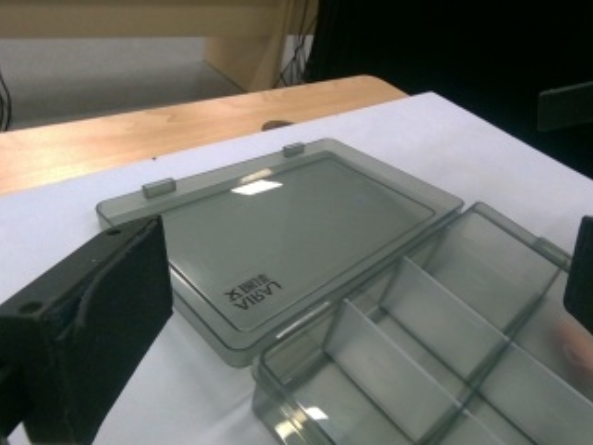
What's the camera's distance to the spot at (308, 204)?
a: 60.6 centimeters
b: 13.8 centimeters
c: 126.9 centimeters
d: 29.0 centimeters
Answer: d
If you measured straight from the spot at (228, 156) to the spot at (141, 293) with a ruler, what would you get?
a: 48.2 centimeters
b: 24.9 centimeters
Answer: b
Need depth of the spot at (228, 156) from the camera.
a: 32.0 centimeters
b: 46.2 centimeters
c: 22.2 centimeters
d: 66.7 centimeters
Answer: a
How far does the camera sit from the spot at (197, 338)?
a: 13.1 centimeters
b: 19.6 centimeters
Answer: b
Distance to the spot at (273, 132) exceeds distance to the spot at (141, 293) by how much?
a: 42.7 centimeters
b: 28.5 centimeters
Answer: b
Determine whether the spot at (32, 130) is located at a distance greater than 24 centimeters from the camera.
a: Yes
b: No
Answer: a
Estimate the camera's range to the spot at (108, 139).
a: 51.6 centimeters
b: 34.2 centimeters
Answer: b
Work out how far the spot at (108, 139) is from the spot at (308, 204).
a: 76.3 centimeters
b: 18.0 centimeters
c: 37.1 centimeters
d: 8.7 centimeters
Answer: b
